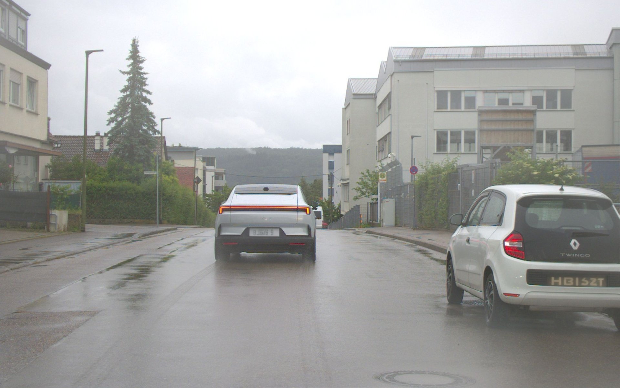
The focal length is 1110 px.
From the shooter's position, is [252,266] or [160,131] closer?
[252,266]

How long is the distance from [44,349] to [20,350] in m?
0.27

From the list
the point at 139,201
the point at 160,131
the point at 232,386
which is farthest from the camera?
the point at 160,131

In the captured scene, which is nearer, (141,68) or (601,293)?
(601,293)

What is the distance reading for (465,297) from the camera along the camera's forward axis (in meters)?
14.2

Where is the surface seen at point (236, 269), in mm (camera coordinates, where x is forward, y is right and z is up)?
(20469, -1321, -1449)

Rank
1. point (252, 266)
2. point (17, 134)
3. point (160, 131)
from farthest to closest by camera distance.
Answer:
point (160, 131) → point (17, 134) → point (252, 266)

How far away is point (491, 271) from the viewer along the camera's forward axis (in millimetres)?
11921

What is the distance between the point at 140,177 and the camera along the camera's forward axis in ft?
214

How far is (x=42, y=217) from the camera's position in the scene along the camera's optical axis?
36.0m

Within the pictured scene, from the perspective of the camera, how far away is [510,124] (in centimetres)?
4575

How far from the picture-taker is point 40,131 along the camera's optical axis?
148 ft

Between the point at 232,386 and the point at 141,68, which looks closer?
the point at 232,386

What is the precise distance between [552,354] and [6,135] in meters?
32.4

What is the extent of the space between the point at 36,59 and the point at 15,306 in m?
32.6

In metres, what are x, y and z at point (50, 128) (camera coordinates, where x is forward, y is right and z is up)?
(46.90, -10.93, 2.58)

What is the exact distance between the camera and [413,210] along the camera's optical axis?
183 ft

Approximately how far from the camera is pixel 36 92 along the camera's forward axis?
44447mm

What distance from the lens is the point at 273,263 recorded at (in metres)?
20.5

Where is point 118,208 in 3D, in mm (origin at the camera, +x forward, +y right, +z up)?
(62702, -10705, -1037)

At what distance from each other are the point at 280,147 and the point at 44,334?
9898mm

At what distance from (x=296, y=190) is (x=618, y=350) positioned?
418 inches

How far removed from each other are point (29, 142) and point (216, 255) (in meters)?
21.4
